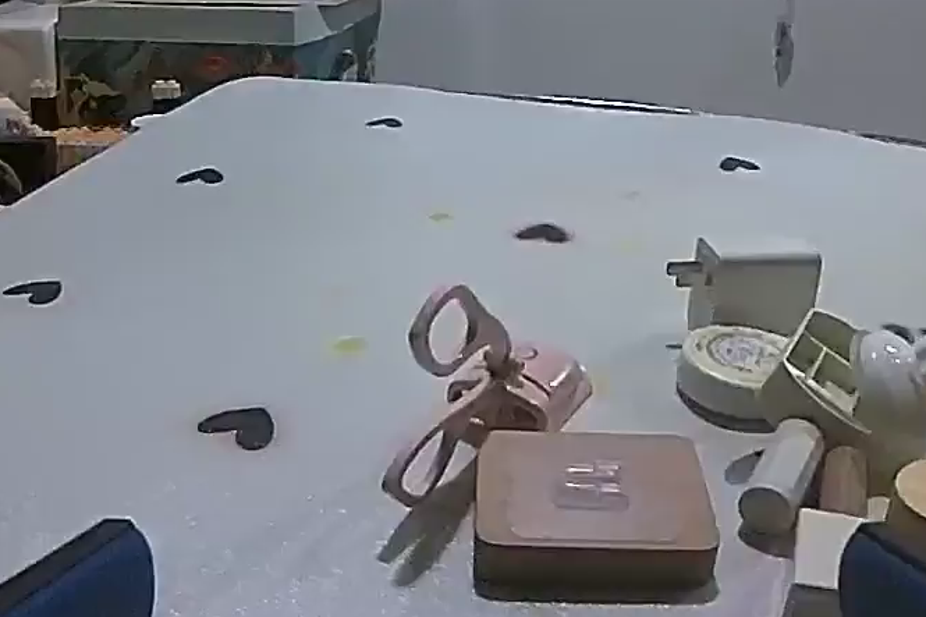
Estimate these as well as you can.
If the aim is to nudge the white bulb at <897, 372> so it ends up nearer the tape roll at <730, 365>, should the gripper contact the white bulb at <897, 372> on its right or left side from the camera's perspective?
Right.
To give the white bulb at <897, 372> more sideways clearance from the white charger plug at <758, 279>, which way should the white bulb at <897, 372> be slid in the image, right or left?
Right.
